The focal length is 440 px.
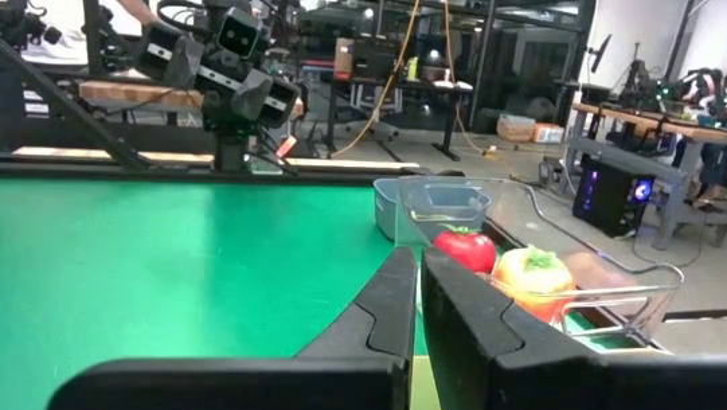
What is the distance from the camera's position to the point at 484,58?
4.67m

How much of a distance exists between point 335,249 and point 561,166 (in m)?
3.80

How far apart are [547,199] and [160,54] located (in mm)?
3383

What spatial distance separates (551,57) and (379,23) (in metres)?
2.25

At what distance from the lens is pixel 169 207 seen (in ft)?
2.00

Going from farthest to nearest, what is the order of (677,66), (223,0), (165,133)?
(677,66) > (165,133) > (223,0)

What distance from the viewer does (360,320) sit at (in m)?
0.07

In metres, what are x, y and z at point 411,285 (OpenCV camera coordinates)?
(0.009, 0.015, 0.082)

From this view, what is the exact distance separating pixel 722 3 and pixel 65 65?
5.36m

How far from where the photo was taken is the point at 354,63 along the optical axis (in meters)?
3.47

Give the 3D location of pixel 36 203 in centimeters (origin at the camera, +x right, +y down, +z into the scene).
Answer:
(-42.3, -0.2, 58.3)

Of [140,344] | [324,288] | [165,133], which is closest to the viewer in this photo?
[140,344]

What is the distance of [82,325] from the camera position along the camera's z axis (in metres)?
0.37

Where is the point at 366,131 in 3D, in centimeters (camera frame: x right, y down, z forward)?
(3.2, -71.1, 419.2)

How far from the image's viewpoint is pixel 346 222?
2.046ft

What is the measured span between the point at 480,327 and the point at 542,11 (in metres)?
5.42

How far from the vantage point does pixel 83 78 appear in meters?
1.56

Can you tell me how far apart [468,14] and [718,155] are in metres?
2.56

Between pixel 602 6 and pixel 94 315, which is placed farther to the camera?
pixel 602 6

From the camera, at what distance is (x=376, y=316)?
70mm

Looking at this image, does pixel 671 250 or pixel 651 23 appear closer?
pixel 671 250

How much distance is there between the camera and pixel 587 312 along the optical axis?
1.418 feet
